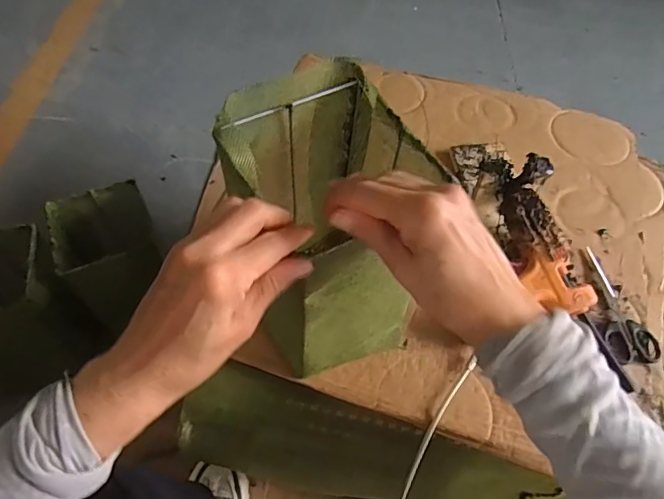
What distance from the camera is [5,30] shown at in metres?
1.496

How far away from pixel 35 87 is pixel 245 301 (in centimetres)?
131.5

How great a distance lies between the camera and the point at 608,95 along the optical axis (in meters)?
1.404

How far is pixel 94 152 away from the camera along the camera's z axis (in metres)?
1.100

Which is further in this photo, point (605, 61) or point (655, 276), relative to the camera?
point (605, 61)

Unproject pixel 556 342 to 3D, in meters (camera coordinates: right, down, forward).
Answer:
(0.116, 0.048, 0.255)

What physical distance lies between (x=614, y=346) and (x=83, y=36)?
4.812 feet

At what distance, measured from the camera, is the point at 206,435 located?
22.70 inches

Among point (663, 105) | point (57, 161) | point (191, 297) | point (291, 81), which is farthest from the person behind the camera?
point (663, 105)

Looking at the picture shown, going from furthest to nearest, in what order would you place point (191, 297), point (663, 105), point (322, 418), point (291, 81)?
point (663, 105), point (322, 418), point (291, 81), point (191, 297)

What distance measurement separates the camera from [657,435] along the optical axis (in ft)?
0.793

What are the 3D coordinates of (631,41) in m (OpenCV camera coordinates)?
(0.956, -0.662, 1.572)

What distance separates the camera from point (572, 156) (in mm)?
730

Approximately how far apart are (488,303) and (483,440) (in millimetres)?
290

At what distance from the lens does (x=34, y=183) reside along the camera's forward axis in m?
1.040

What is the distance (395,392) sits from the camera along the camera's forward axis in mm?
529

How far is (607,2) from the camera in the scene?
1.657 metres

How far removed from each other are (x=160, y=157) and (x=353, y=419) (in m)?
0.839

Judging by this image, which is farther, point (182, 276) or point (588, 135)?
point (588, 135)

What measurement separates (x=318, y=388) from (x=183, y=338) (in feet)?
0.927

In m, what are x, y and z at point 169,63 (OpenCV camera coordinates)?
(-0.449, -0.512, 1.362)

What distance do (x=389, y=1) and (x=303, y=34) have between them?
12.31 inches

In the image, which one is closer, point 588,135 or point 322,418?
point 322,418
